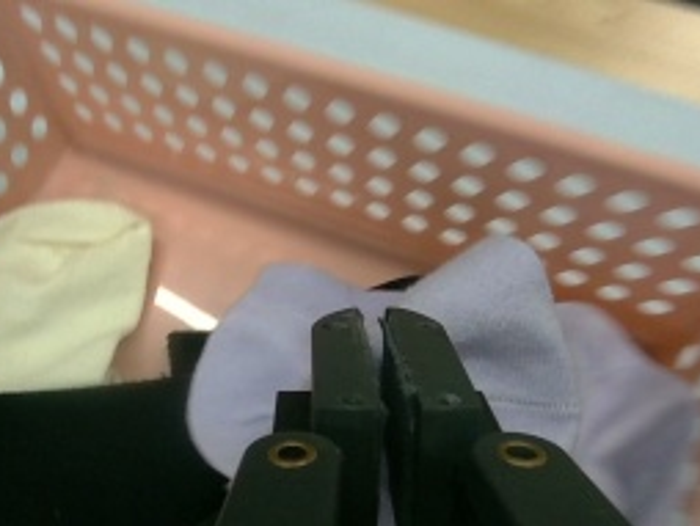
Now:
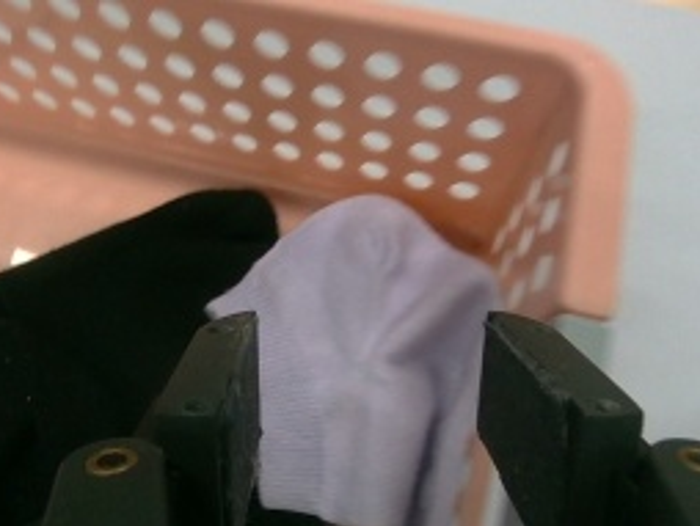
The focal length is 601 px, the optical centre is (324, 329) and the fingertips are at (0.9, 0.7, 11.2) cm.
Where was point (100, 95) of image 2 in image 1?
[293, 167]
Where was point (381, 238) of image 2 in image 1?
[593, 345]
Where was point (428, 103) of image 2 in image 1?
[656, 234]
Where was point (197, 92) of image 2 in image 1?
[395, 181]
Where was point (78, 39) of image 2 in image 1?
[295, 124]
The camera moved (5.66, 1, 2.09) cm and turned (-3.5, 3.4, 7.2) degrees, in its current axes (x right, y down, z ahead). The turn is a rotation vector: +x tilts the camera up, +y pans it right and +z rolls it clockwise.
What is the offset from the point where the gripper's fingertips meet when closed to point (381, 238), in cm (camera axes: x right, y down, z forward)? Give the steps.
Same point in image 1: (593, 345)
Lens distortion: small
Without the rotation = (593, 345) rotated by (3.5, -3.4, -7.2) degrees = (549, 278)
Parallax in x = 549 - 381 = 168 px
Pixels from centre = 549 - 324 = 225 px
Depth = (focal length * move right - pixels from centre * move ahead) / parallax = (601 * 5.66 - 225 * 2.09) / 168 = (3401.66 - 470.25) / 168 = 2931.41 / 168 = 17.4 cm
Right of the camera = (x - centre x) * depth / focal length = (381 - 324) * 17.4 / 601 = 1.7 cm
Down from the camera = (y - centre y) * depth / focal length = (238 - 329) * 17.4 / 601 = -2.6 cm
Offset = (right, down, depth) - fingertips = (1.7, -2.6, 17.4) - (0.9, 0.7, 11.2) = (0.8, -3.3, 6.2) cm
Between the fingers? no
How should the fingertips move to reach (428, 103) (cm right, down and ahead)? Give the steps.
Same point in image 1: (656, 234)
Lens distortion: small
Without the rotation = (656, 234) rotated by (3.5, -3.4, -7.2) degrees = (599, 161)
Parallax in x = 599 - 428 = 171 px
Pixels from centre = 599 - 324 = 275 px
Depth = (focal length * move right - pixels from centre * move ahead) / parallax = (601 * 5.66 - 275 * 2.09) / 171 = (3401.66 - 574.75) / 171 = 2826.91 / 171 = 16.5 cm
Right of the camera = (x - centre x) * depth / focal length = (428 - 324) * 16.5 / 601 = 2.9 cm
Down from the camera = (y - centre y) * depth / focal length = (103 - 329) * 16.5 / 601 = -6.2 cm
Offset = (right, down, depth) - fingertips = (2.9, -6.2, 16.5) - (0.9, 0.7, 11.2) = (2.0, -6.9, 5.3) cm
Between the fingers? no
